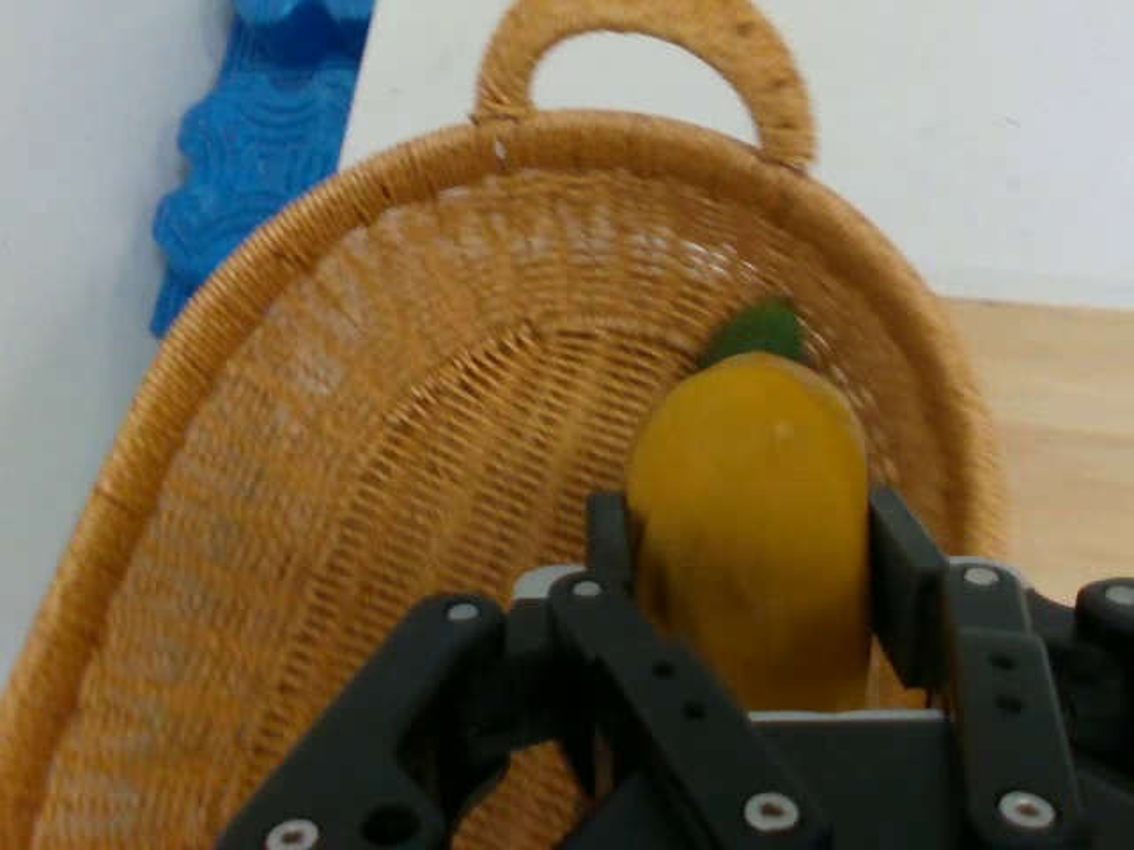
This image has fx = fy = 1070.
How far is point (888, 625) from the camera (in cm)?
17.1
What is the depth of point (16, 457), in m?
0.504
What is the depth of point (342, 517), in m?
0.391
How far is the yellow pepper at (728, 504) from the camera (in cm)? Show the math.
Real size ≈ 4.0 cm
Endpoints: (628, 507), (867, 502)
Apparent size = √((867 − 628)² + (507 − 502)²) = 239 px
Distance = focal length × real size ÷ apparent size = 1070 × 4.0 ÷ 239 = 17.9 cm
